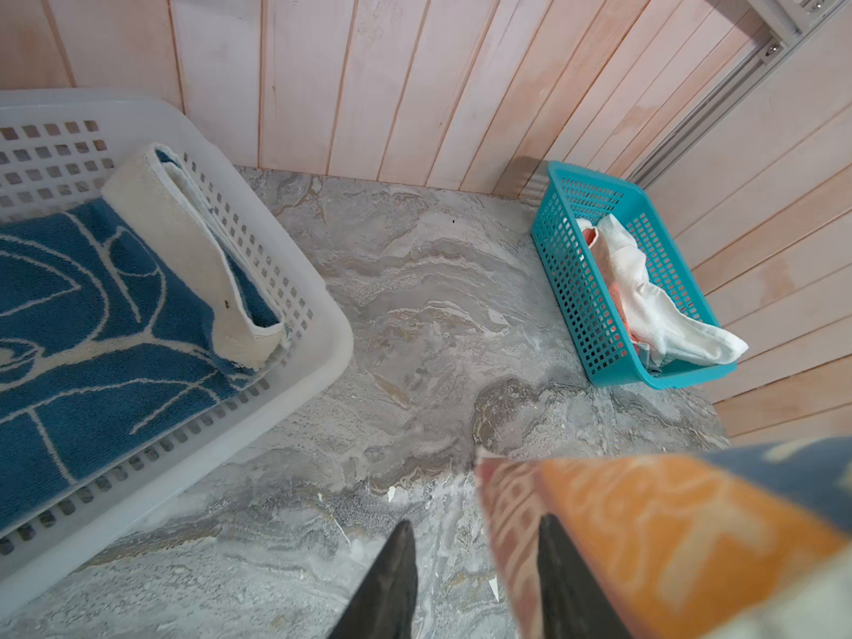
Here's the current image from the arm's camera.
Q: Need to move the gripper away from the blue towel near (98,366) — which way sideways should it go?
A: right
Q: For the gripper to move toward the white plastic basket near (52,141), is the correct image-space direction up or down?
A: up
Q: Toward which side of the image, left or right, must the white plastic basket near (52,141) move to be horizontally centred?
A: right
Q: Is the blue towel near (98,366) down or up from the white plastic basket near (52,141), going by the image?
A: down
